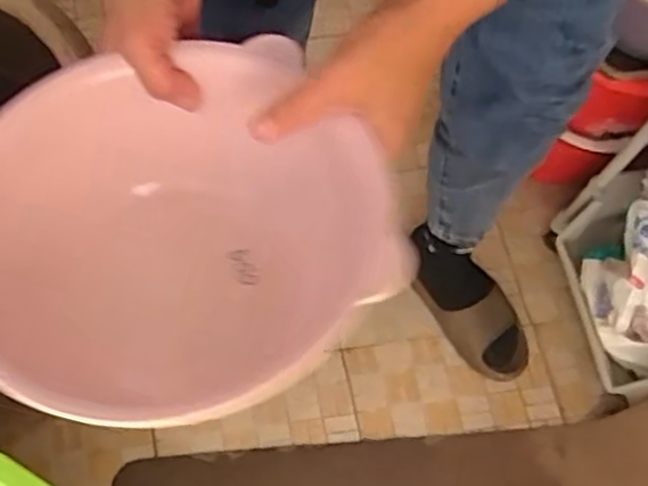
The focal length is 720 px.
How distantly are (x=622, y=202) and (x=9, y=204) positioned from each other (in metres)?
0.816

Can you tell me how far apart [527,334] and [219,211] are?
69.3cm

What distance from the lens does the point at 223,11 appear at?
1.995 ft

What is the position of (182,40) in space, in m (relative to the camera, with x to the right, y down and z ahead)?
(-0.094, -0.129, 0.481)

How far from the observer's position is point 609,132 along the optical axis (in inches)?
40.23

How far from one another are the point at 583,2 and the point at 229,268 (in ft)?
1.117

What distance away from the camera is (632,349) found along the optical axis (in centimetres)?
99.7

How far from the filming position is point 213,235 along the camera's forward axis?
506mm

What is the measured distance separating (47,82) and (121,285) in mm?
138

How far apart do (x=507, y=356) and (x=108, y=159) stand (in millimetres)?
716

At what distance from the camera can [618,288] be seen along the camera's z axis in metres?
0.975

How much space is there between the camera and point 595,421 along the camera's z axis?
99.4cm

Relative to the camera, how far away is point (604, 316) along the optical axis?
3.287 ft

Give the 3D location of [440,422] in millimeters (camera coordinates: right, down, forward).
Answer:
(158, 255, 1030)

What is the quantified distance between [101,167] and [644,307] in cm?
74.2

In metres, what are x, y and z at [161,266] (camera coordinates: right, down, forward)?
(-0.113, 0.017, 0.487)

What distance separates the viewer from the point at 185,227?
1.648 feet

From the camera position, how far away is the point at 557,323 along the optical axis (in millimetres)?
1091
